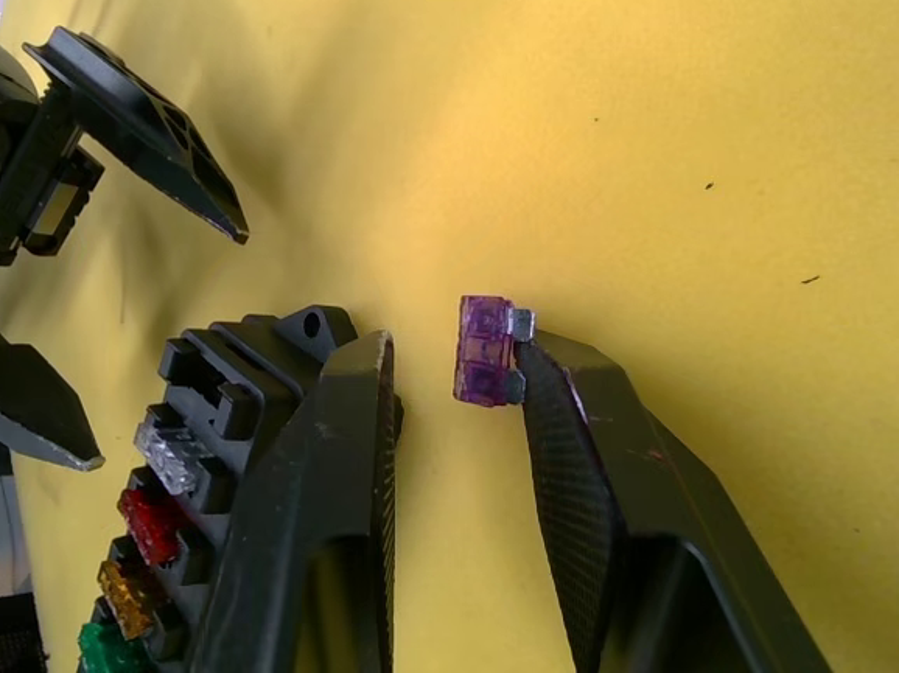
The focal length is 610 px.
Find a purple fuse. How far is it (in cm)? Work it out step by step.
Pixel: (481, 350)
Edges: (490, 407), (498, 296)
Size in the image = √((498 - 490)² + (407 - 296)²) = 111 px
True size ≈ 1.9 cm
Depth = focal length · true size / size in the image = 610 · 1.9 / 111 = 10.4 cm
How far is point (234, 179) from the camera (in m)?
0.179
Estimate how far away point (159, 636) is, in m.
0.118
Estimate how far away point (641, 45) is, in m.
0.097
